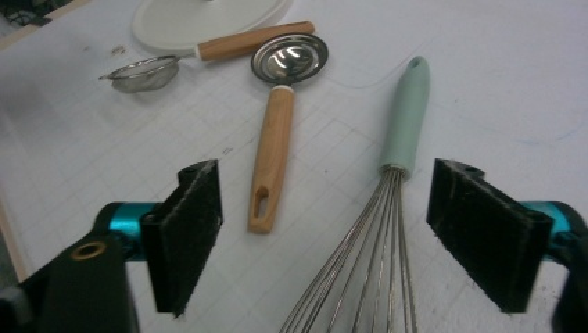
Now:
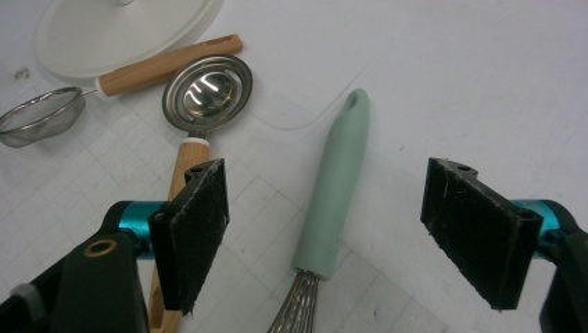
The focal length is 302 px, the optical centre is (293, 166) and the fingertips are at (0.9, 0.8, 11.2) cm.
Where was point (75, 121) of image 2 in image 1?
[170, 81]
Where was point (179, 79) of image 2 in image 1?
[264, 49]
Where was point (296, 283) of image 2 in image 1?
[379, 187]
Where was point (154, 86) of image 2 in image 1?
[238, 57]
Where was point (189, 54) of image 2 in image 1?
[272, 32]
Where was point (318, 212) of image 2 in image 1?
[397, 131]
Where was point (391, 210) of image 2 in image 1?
[451, 142]
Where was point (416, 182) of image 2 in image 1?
[471, 123]
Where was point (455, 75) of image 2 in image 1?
[497, 51]
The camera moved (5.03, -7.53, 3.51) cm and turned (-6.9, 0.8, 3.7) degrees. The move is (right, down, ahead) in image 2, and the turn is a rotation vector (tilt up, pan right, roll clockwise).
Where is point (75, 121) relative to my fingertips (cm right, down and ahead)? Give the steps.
In image 1: (170, 81)
Lens distortion: small
Corrected for the turn = (170, 81) rotated by (6.9, -0.8, -3.7) degrees = (153, 48)
Shift in x = 153 − 75 = 78 px
Pixels from centre = 153 − 293 = -140 px
Depth = (focal length × move right − pixels from centre × move ahead) ÷ shift = (302 × 5.03 − (-140) × 3.51) ÷ 78 = (1519.06 − (-491.4)) ÷ 78 = 2010.46 ÷ 78 = 25.8 cm
Right of the camera ≈ -18.8 cm
Down from the camera ≈ -3.9 cm
Offset = (right, down, depth) − fingertips = (-18.8, -3.9, 25.8) − (0.9, 0.8, 11.2) = (-19.7, -4.7, 14.6) cm
Between the fingers? no
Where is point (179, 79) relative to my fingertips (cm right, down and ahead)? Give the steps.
In image 1: (264, 49)
Lens distortion: small
Corrected for the turn = (264, 49) rotated by (6.9, -0.8, -3.7) degrees = (249, 7)
Shift in y = 7 − 79 = -72 px
Pixels from centre = 7 − 166 = -159 px
Depth = (focal length × move down − pixels from centre × move ahead) ÷ shift = (302 × (-7.53) − (-159) × 3.51) ÷ (-72) = (-2274.06 − (-558.09)) ÷ (-72) = -1715.97 ÷ (-72) = 23.8 cm
Right of the camera = (x − centre x) × depth ÷ focal length = (179 − 293) × 23.8 ÷ 302 = -9.0 cm
Down from the camera = (y − centre y) × depth ÷ focal length = (79 − 166) × 23.8 ÷ 302 = -6.9 cm
Offset = (right, down, depth) − fingertips = (-9.0, -6.9, 23.8) − (0.9, 0.8, 11.2) = (-9.9, -7.7, 12.6) cm
Between the fingers? no
